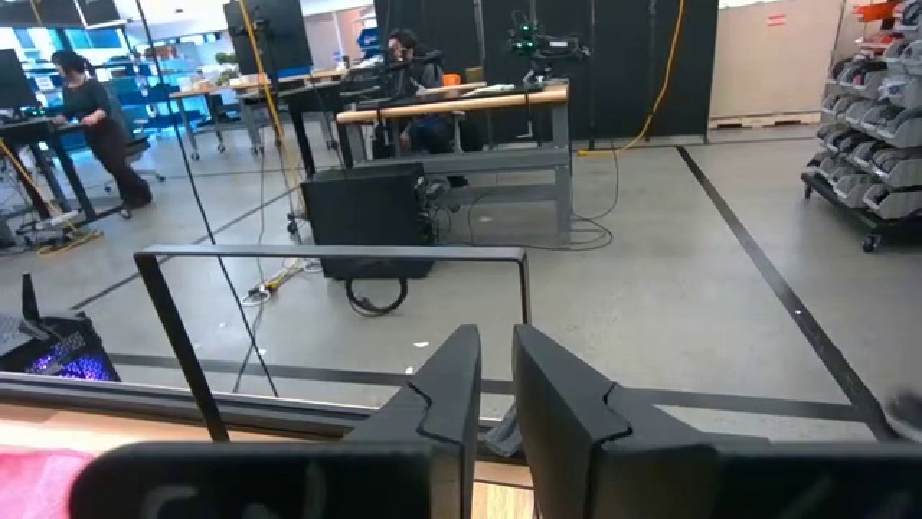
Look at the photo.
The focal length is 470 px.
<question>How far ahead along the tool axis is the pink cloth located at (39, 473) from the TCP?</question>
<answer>Approximately 16.2 centimetres.</answer>
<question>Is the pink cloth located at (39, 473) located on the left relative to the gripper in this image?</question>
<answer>Yes</answer>
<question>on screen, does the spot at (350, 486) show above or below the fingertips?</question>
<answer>Below.</answer>
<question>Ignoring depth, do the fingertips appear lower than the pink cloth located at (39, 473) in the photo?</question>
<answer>No.</answer>
